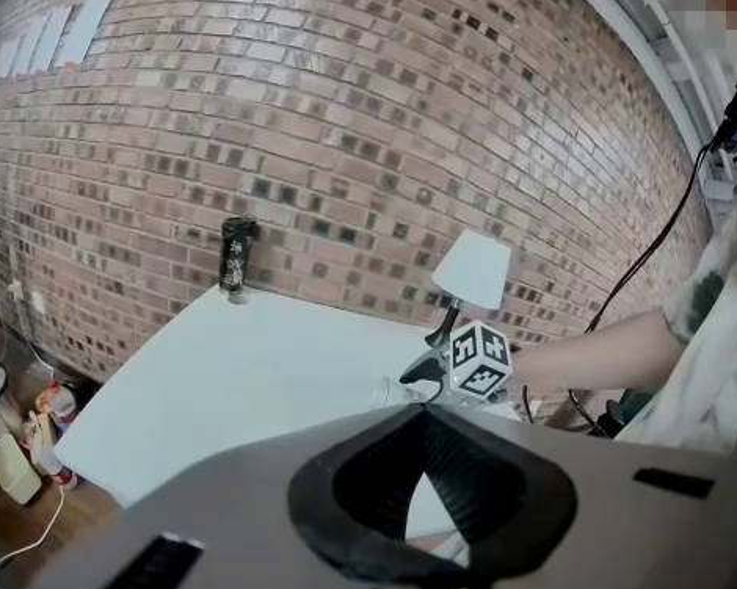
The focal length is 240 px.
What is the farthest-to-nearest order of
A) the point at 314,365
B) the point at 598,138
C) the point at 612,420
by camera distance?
the point at 612,420, the point at 598,138, the point at 314,365

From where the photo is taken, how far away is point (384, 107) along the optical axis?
1.842 ft

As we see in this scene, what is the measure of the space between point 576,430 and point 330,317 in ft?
7.27

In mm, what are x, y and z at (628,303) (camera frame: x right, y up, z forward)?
(1583, -54, 924)

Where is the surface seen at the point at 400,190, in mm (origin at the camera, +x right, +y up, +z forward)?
(86, 305, 653)

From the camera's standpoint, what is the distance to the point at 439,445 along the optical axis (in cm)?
8.9

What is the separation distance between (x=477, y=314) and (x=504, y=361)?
0.61m

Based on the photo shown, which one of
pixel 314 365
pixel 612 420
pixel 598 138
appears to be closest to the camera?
pixel 314 365

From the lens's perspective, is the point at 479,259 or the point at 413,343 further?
the point at 413,343

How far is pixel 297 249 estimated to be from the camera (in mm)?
701

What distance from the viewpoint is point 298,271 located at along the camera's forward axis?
2.378 feet

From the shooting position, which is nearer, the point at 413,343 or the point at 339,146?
the point at 339,146

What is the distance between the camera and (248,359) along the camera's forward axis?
1.490ft

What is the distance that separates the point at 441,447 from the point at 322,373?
426 mm

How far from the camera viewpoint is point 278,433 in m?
0.33

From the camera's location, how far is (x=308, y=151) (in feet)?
1.97

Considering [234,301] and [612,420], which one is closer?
[234,301]

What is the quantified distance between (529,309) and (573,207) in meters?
0.47

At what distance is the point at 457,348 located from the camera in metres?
0.31

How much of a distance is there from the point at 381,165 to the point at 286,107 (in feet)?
1.02

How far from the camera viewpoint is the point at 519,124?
1.893 feet

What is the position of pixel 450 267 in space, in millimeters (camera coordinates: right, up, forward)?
(222, 76, 613)

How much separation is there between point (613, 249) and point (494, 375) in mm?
1204
